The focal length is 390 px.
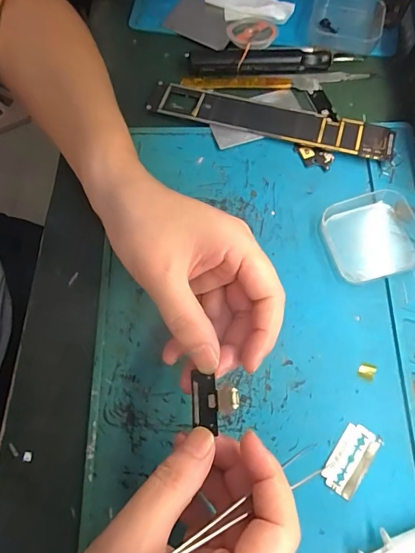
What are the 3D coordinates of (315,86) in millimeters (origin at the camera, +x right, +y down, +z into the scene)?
(94, -165, 342)

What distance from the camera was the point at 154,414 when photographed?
0.26 metres

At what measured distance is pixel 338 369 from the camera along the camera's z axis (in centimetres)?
26.7

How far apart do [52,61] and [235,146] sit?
0.14 m

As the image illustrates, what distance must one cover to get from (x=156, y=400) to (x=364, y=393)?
0.453 feet

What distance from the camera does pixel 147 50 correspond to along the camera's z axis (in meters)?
0.36

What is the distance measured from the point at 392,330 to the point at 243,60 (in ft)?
0.83

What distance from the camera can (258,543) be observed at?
16.4 centimetres

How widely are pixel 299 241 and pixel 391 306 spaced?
8.0 cm

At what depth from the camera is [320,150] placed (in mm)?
315

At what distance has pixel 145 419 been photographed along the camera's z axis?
257mm

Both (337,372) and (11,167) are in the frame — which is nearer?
(337,372)

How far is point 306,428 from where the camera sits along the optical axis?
10.03 inches

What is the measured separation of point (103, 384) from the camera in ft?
0.86

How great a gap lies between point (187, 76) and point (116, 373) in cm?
26.0

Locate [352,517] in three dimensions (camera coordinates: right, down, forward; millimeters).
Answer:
(87, 145, 236)

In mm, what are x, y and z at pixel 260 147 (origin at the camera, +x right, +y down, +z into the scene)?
(43, -105, 321)

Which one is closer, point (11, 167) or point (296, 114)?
point (296, 114)

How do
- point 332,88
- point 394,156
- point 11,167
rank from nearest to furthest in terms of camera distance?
point 394,156 → point 332,88 → point 11,167

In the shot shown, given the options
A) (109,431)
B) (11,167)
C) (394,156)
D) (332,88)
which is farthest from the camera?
(11,167)

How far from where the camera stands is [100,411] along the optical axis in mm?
259

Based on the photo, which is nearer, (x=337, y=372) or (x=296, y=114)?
(x=337, y=372)

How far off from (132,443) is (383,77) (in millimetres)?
354
